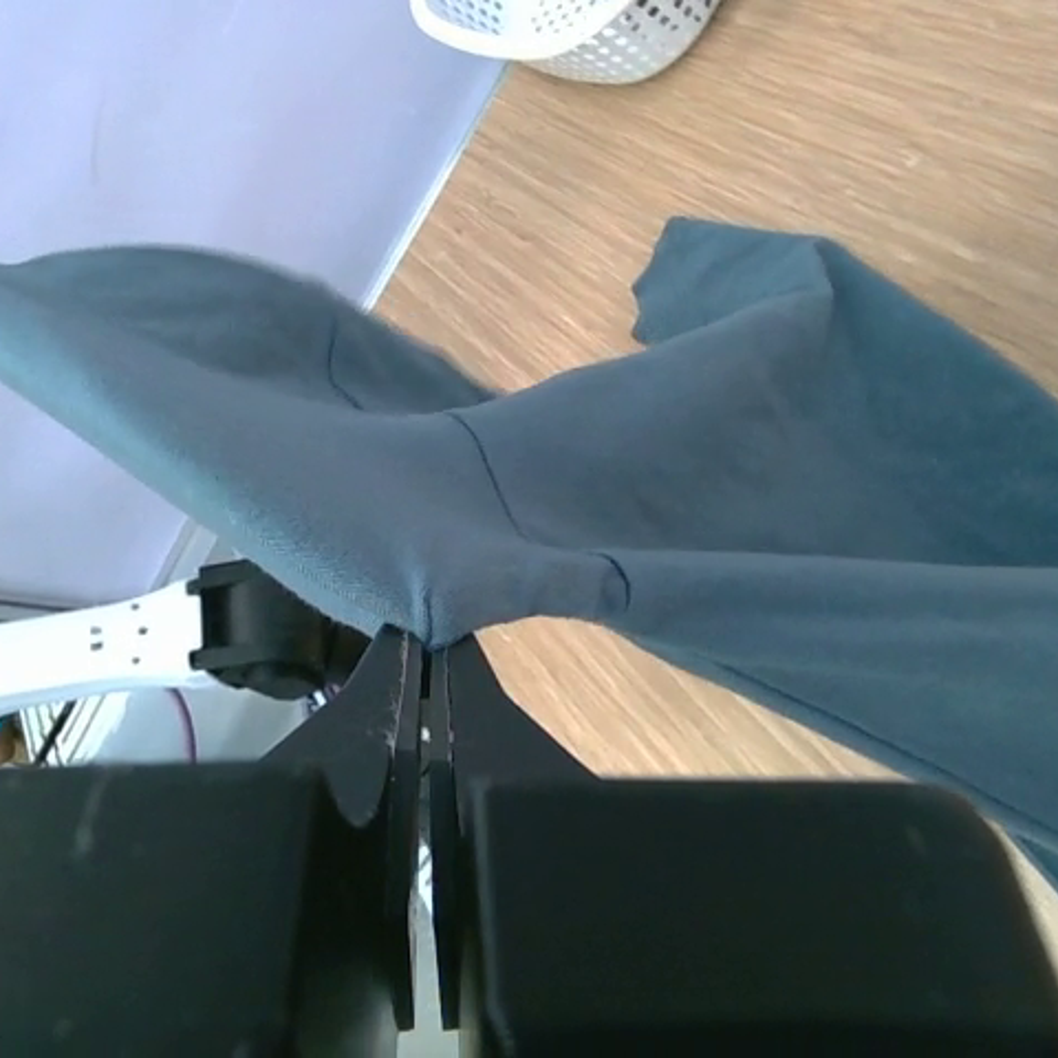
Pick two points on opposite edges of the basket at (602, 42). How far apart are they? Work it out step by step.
Real size ≈ 16.6 cm
Edges: (439, 41), (695, 41)
Size in pixels = 695 − 439 = 256 px
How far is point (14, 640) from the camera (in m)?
0.53
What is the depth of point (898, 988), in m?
0.03
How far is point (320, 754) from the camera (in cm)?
8.3
